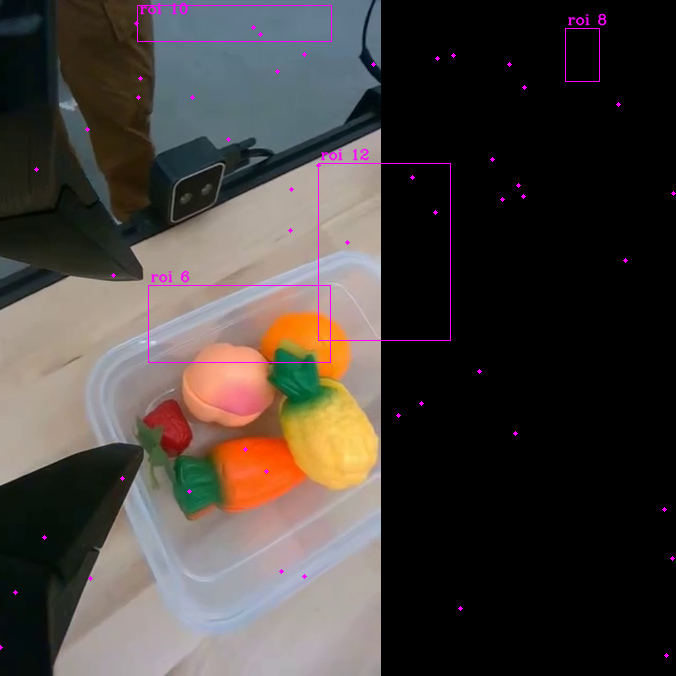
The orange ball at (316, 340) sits 0.207 m from the camera.
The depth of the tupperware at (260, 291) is 0.181 m.
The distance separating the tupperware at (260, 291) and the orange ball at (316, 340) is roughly 0.055 m.
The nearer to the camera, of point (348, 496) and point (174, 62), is point (348, 496).
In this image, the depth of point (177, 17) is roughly 1.499 m.
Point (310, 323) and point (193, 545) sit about 0.157 m from each other.
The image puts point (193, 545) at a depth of 0.212 m.
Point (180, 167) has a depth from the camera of 0.225 m.
